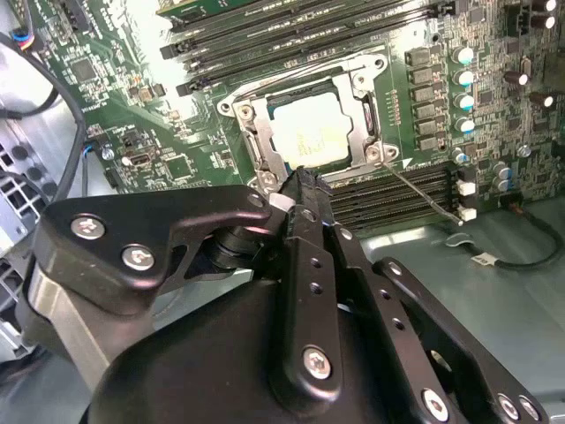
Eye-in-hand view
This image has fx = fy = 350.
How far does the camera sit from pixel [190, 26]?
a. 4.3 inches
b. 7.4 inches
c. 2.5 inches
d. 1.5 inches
b
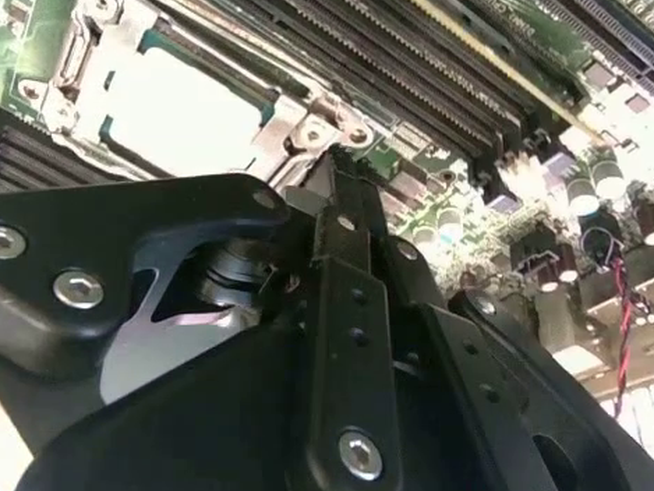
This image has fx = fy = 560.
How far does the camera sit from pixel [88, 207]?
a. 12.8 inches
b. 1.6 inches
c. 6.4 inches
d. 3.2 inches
d
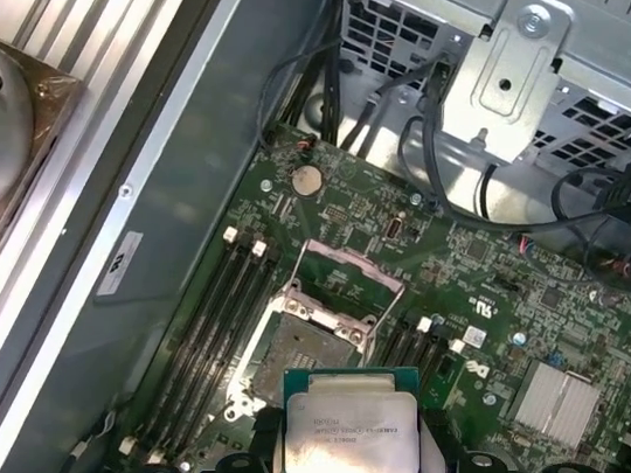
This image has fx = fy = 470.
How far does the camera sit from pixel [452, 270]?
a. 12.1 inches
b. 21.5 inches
a
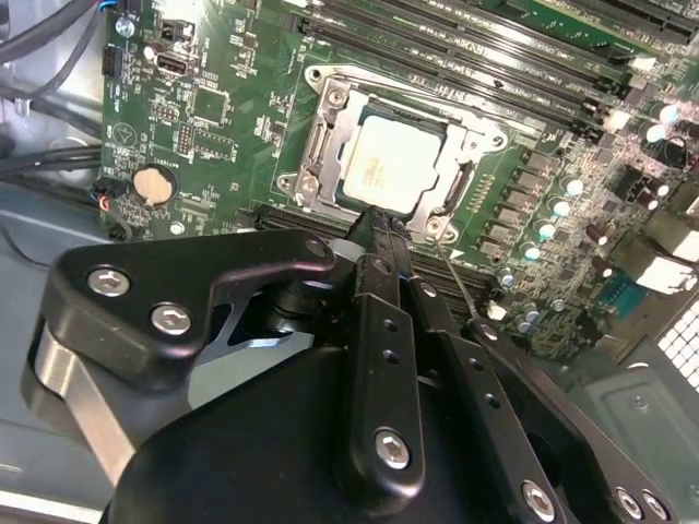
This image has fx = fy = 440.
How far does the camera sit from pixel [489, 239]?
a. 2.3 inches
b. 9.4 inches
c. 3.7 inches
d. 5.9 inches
b
